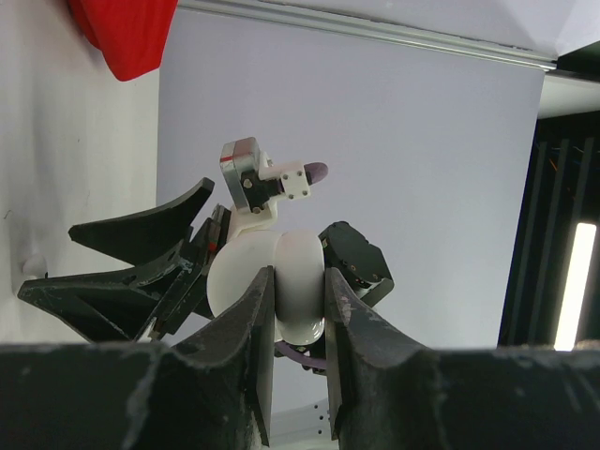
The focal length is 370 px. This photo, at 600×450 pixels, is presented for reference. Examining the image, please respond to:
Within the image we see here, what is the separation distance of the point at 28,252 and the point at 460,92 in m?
0.929

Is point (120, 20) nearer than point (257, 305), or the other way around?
point (257, 305)

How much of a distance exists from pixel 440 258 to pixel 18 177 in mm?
906

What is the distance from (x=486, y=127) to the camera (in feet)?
3.038

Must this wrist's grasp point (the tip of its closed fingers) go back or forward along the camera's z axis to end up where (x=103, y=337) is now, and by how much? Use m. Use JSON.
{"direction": "forward", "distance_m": 0.097}

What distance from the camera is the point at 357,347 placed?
0.235 feet

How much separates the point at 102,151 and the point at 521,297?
7.963 ft

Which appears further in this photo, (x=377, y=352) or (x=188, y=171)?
(x=188, y=171)

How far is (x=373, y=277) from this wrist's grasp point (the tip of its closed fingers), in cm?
12.3

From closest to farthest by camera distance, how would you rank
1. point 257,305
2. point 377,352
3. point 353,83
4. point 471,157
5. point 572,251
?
1. point 377,352
2. point 257,305
3. point 353,83
4. point 471,157
5. point 572,251

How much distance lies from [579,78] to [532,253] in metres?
1.156

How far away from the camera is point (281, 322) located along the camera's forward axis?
13.9 cm

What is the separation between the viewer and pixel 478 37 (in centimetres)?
85.4

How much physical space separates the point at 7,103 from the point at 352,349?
260mm

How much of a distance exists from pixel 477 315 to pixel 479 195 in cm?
33.6

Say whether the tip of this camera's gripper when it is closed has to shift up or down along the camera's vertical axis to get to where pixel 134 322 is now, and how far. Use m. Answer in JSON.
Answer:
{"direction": "down", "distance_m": 0.047}

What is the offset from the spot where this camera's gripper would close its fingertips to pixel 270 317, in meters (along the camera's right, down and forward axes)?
(-0.007, 0.004, -0.057)

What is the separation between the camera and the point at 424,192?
0.914 metres

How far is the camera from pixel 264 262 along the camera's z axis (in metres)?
0.155

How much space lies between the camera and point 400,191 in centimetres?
89.9

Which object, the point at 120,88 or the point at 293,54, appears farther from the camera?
the point at 293,54

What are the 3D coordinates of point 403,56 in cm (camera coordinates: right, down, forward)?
(22.8, -39.1, 85.0)

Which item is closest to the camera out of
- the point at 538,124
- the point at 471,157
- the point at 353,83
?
the point at 353,83

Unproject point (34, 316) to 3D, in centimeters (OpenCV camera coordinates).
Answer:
(-19.6, 6.7, 26.1)

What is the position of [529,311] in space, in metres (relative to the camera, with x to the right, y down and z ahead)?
(1.354, 0.531, 2.195)

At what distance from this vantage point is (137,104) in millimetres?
537

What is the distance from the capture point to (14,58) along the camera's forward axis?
0.225 meters
